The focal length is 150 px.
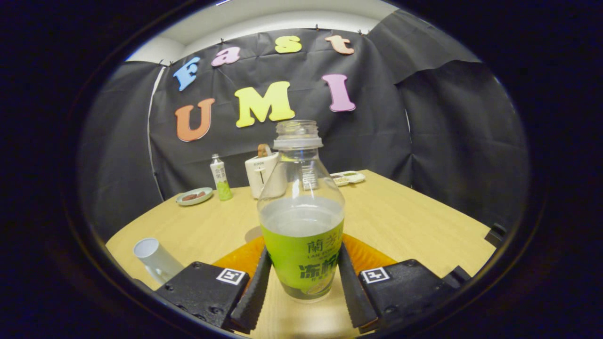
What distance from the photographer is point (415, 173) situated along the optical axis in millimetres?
804

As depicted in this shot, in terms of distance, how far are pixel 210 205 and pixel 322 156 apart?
630 mm

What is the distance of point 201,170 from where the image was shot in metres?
0.786

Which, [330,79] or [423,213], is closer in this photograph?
[423,213]

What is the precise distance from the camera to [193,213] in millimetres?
440

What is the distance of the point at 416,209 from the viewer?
0.307 metres

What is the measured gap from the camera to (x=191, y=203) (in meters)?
0.523

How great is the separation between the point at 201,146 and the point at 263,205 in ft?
3.036

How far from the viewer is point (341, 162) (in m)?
0.835

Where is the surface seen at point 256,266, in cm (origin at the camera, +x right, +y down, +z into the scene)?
(-3.5, 7.8, 8.4)

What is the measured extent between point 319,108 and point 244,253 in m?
0.831

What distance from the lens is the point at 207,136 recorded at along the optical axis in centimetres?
75.3

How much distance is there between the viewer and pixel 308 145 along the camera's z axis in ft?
0.320

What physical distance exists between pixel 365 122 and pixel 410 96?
0.381m

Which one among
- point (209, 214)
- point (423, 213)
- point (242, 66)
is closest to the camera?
point (423, 213)

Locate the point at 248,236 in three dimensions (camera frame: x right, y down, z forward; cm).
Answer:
(-13.4, 17.0, 30.8)

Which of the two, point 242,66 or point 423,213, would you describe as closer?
point 423,213

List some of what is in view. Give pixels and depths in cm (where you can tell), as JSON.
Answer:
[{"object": "round orange coaster", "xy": [372, 257], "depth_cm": 8.9}, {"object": "plate", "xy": [194, 196]}, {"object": "green label", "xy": [286, 256], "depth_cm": 9.2}, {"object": "white toaster", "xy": [262, 173], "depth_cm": 50.7}, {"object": "small bottle", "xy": [220, 178], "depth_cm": 55.6}, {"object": "white paper cup", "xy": [153, 257]}]
